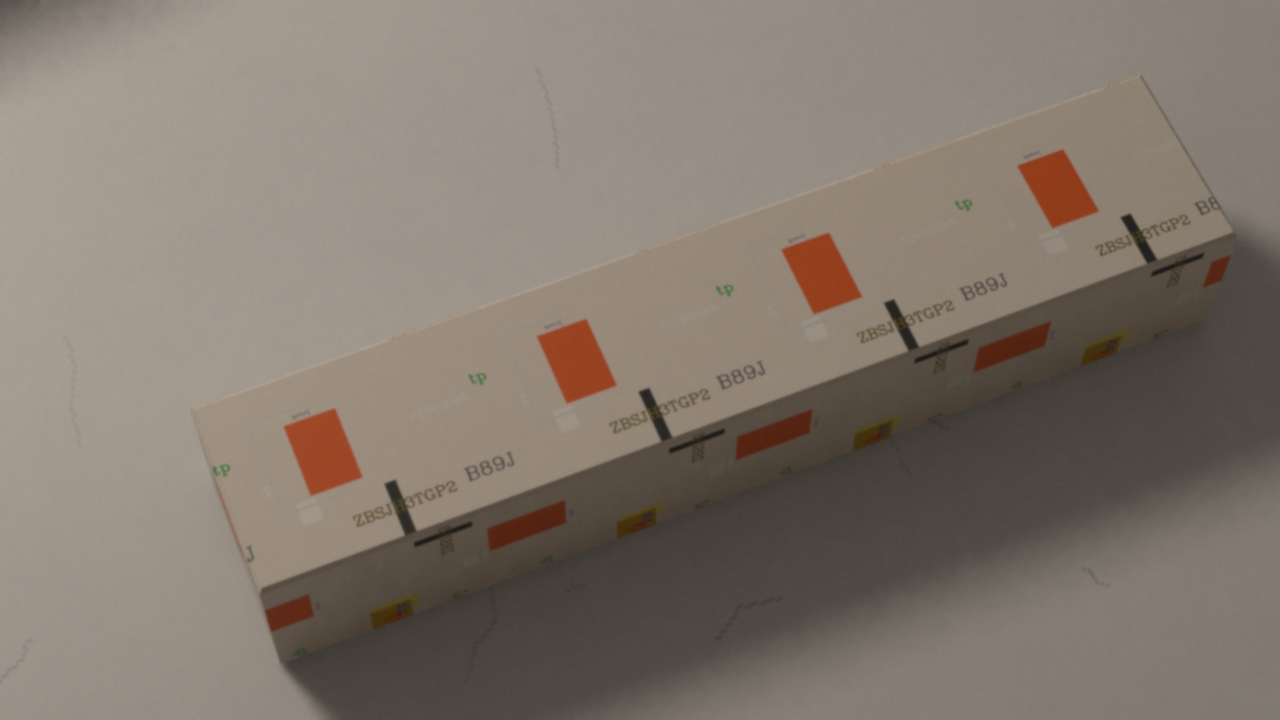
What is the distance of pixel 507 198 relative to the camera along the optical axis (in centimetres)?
58.1

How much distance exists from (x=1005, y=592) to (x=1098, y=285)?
0.063 metres

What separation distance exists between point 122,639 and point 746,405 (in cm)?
13.0

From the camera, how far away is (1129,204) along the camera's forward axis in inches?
21.24

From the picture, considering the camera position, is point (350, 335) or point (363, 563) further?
point (350, 335)

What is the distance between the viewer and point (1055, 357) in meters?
0.552

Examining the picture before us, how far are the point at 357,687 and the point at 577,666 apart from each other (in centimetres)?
4.3

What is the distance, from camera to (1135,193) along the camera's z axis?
54.1 centimetres

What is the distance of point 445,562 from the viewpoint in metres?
0.520

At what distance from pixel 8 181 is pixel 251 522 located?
121 millimetres

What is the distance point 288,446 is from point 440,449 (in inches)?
1.13

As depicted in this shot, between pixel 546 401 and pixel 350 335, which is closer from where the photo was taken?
pixel 546 401

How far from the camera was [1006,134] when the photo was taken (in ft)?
1.796

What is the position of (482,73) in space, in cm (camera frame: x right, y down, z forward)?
(-3.4, -6.3, 59.7)

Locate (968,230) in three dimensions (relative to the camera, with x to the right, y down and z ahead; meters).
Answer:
(0.065, -0.025, 0.537)

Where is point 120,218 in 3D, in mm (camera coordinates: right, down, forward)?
(-110, -30, 579)

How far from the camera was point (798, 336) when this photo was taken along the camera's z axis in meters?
0.525

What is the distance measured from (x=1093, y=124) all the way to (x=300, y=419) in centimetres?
16.9

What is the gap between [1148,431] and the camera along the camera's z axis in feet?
1.820

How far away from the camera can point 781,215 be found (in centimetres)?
53.8
